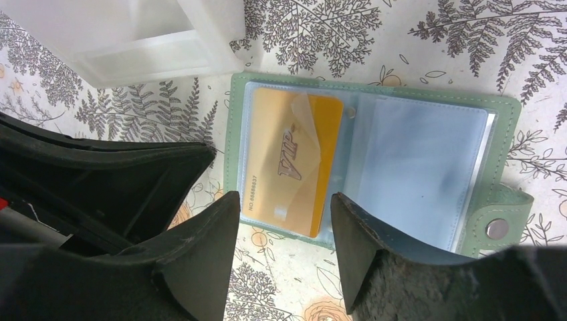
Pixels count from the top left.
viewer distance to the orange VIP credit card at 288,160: 7.0 inches
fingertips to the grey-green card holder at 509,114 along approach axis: 1.1 inches
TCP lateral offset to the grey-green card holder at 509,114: 4.4 inches right
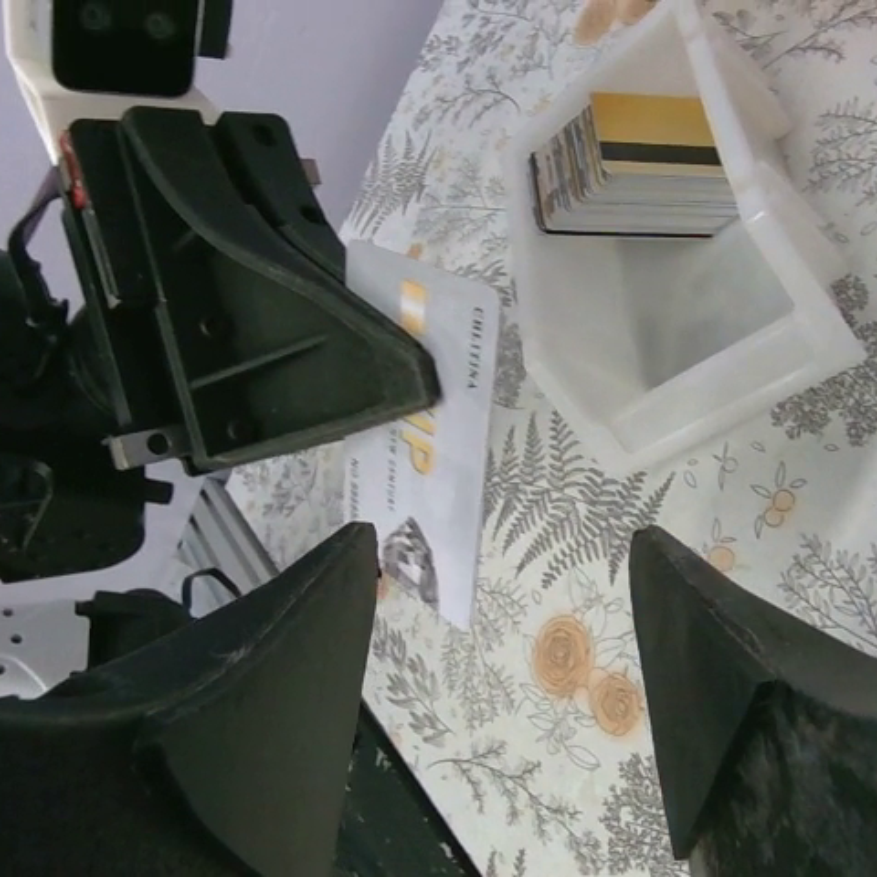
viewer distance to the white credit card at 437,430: 7.2 inches
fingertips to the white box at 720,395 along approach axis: 5.4 inches
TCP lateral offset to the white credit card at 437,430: 0.6 inches left
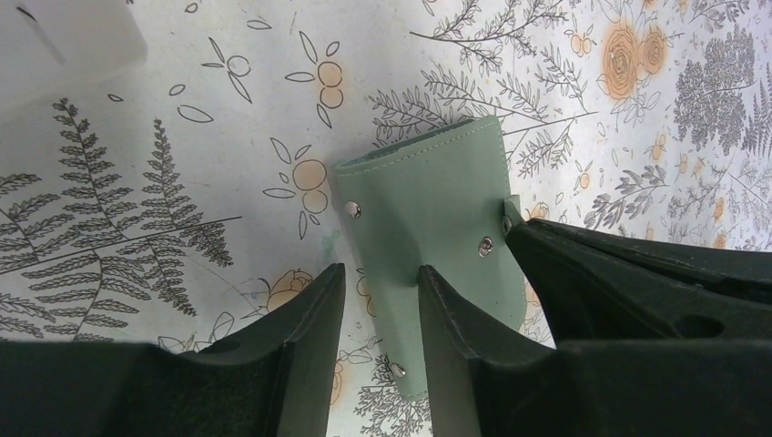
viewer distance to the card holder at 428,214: 6.0 inches
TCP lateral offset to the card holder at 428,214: 0.7 inches right
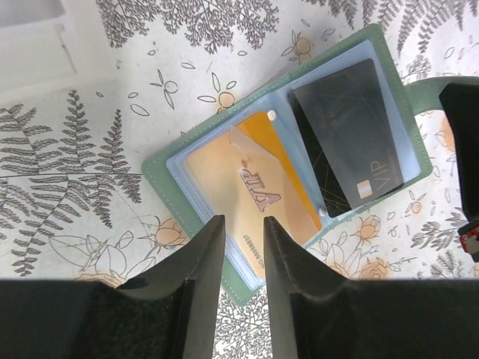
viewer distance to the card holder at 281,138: 7.4 inches
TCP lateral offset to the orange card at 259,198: 0.3 inches right
